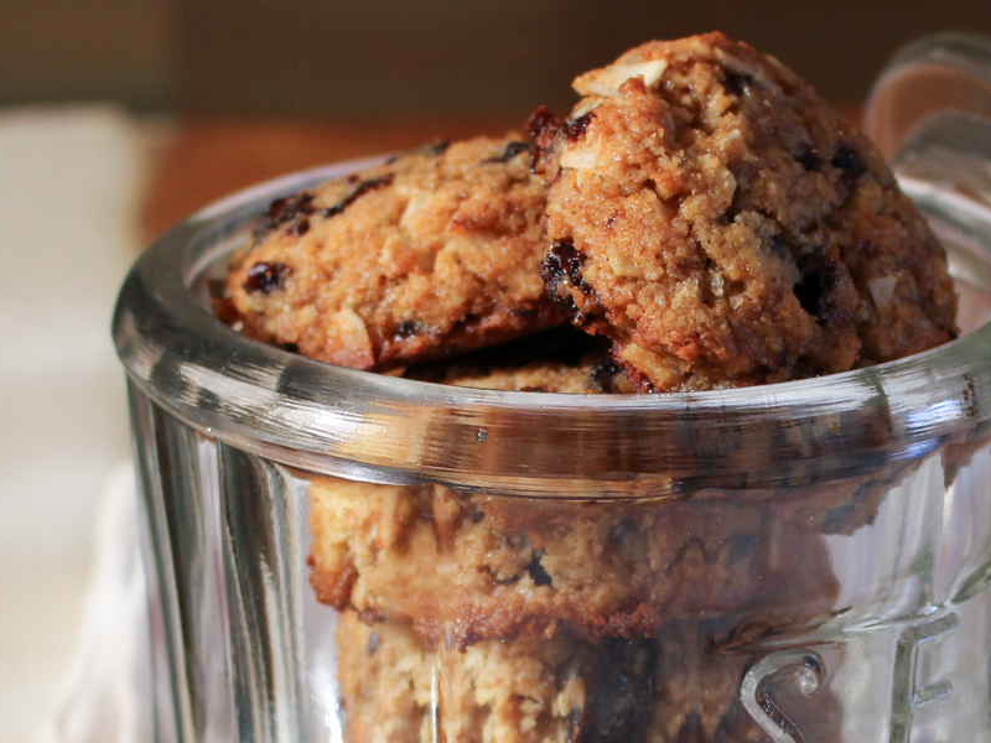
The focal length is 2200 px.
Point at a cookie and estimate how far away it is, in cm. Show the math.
Pixel: (564, 562)
Edges: (312, 554), (830, 572)
Size in the image = √((830 - 312)² + (572 - 554)²) = 518 px
Real size ≈ 6.0 cm
Distance from the camera = focal length · real size / size in the image = 2200 · 6.0 / 518 = 25.5 cm
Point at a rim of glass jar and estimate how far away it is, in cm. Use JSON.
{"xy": [592, 422], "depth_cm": 24.1}
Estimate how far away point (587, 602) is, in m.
0.25
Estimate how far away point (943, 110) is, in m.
0.33
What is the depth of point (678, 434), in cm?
24.2
